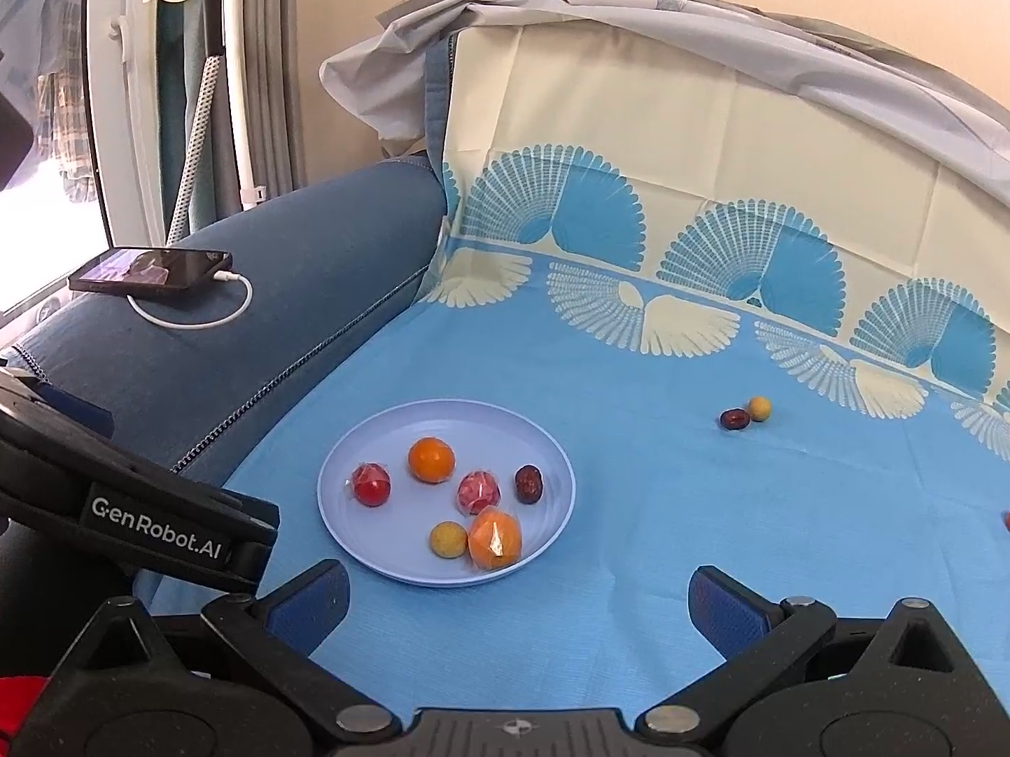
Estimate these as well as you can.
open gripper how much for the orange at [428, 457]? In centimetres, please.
About 3.8 cm
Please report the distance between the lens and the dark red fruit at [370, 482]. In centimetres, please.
About 39.2 cm
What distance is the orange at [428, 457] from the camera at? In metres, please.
About 0.417 m
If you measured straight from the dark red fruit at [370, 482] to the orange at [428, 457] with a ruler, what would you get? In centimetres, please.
About 5.2 cm
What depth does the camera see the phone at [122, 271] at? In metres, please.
About 0.345 m
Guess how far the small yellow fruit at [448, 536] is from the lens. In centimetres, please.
About 36.8 cm
